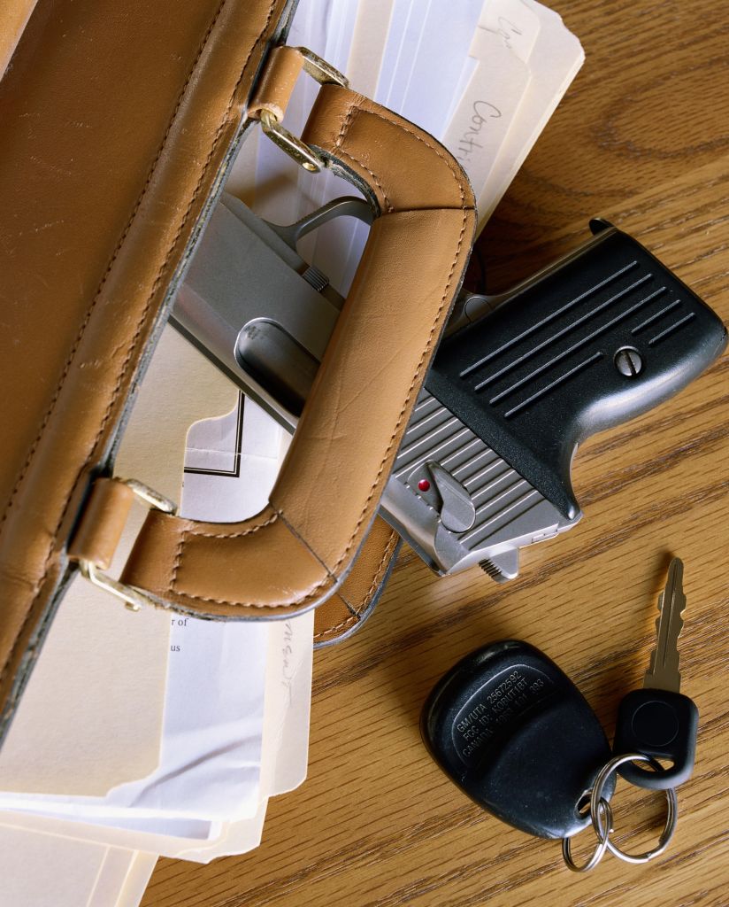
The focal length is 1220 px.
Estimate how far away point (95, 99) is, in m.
0.338
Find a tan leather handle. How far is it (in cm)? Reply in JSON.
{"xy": [342, 383], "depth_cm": 34.2}
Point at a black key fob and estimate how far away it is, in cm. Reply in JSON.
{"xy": [516, 739], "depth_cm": 38.7}
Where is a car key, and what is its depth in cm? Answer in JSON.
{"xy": [660, 703], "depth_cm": 38.8}
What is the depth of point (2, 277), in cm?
32.9
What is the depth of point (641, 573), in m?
0.411
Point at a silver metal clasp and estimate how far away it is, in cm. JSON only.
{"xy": [111, 581], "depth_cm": 31.5}
